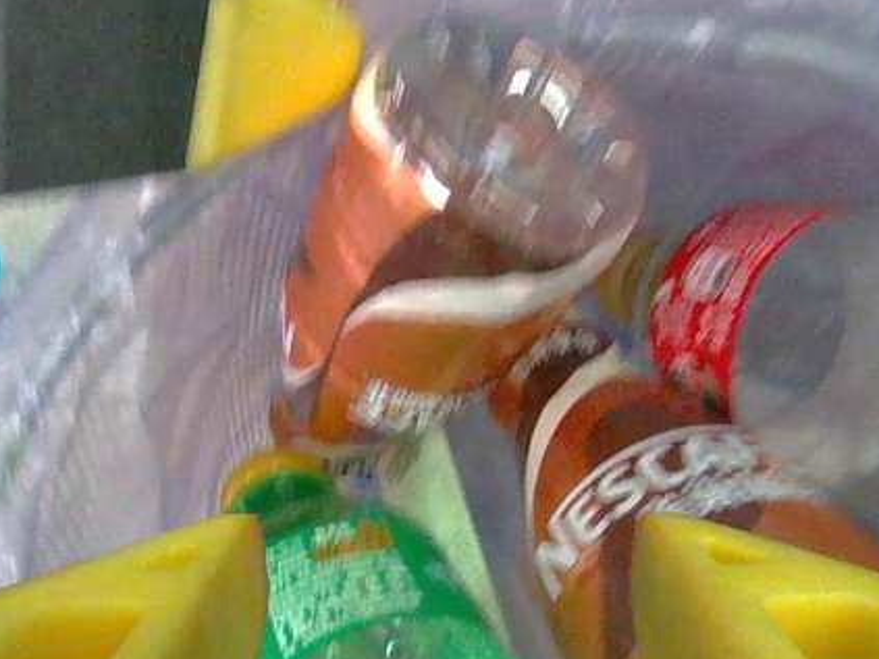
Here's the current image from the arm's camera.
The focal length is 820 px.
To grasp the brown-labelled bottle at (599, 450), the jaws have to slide right.
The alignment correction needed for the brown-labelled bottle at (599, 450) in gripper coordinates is 0.030 m right and 0.032 m down.
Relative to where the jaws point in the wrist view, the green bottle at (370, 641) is 0.047 m down.
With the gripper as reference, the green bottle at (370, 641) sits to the left.
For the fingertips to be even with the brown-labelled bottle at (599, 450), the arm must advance 0.057 m.
